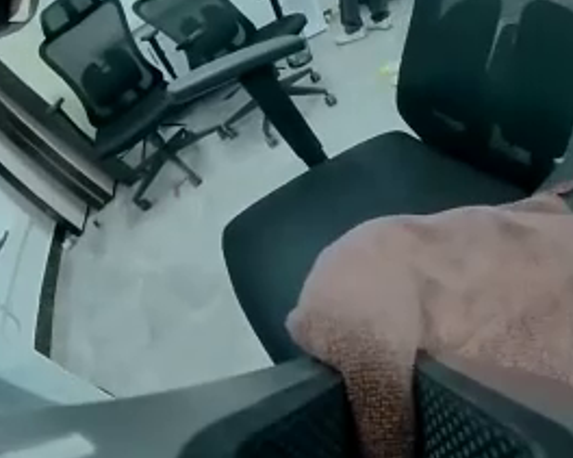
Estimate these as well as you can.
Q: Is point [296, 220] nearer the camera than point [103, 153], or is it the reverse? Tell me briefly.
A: That's point [296, 220].
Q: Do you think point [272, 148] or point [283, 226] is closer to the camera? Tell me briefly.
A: Going with point [283, 226].
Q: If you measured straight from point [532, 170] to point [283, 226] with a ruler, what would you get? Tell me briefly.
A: Around 45.9 cm.
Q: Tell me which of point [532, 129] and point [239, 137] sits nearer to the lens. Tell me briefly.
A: Looks like point [532, 129].
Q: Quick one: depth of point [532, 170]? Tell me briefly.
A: About 42.0 cm from the camera.
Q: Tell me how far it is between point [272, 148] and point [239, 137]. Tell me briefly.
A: Roughly 35.0 cm in a straight line.
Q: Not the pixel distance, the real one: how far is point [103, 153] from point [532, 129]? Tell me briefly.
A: About 190.1 cm.
